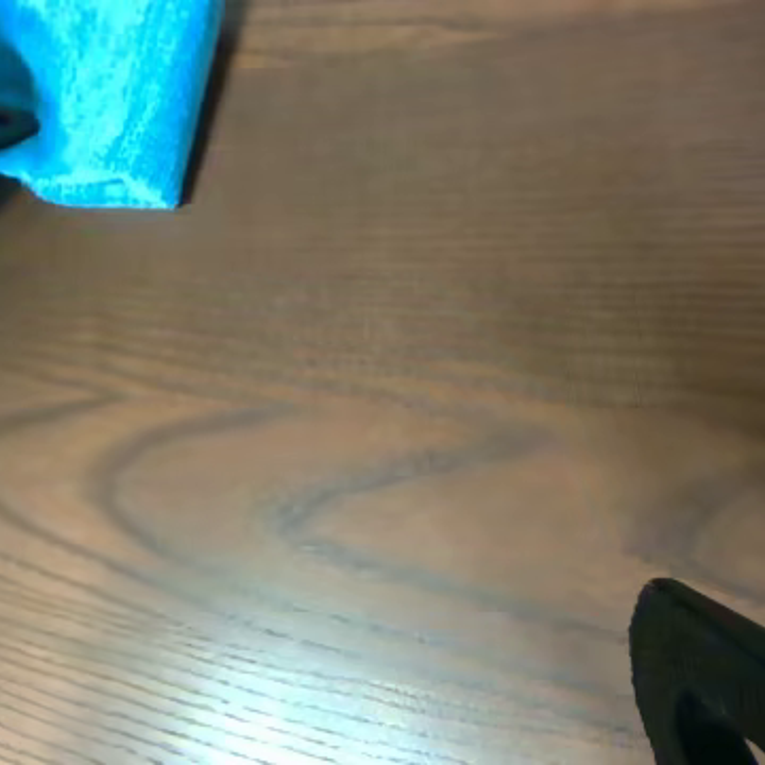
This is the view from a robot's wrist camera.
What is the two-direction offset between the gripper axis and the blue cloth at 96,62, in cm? 10.0 cm to the left / 7.3 cm up
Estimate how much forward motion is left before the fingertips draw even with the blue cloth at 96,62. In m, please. ~0.315 m
